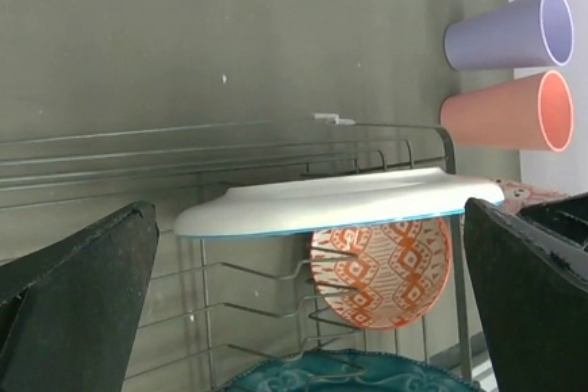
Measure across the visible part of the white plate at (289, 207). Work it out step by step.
True size ≈ 17.5 cm
Edge pixels: (178, 220), (497, 185)
Size in pixels = √((497 − 178)² + (220 − 185)²) = 321 px
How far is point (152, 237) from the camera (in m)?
0.15
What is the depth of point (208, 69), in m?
0.42
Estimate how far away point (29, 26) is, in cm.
33.1
